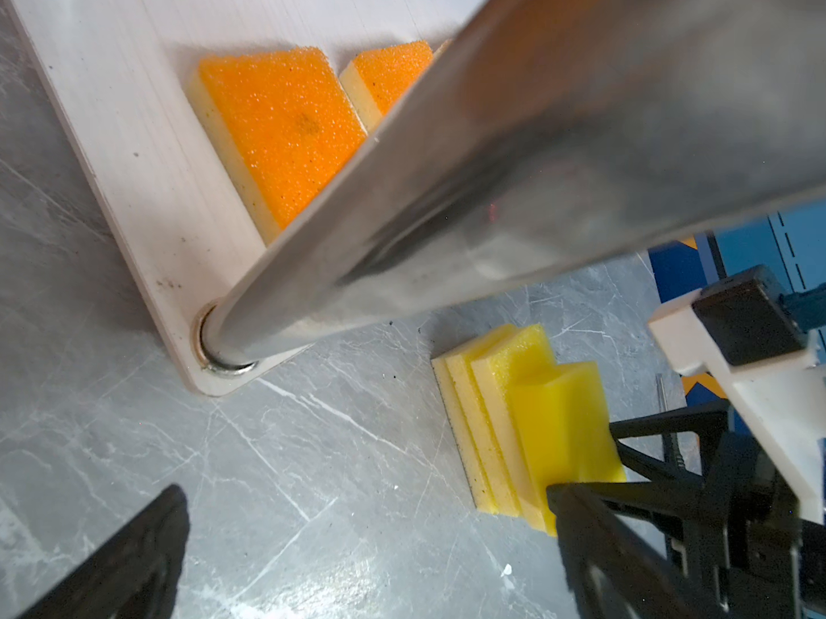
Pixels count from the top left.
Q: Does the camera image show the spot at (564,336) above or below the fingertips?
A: In the camera image, the spot at (564,336) is above the fingertips.
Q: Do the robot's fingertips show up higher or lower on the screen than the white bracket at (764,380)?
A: The robot's fingertips are lower in the picture.
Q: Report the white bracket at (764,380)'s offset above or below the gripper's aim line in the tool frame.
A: Go 2.1 cm down.
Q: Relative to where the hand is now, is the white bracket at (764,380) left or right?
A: Pretty sure it's right.
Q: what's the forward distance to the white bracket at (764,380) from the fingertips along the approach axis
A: 7.1 cm forward.
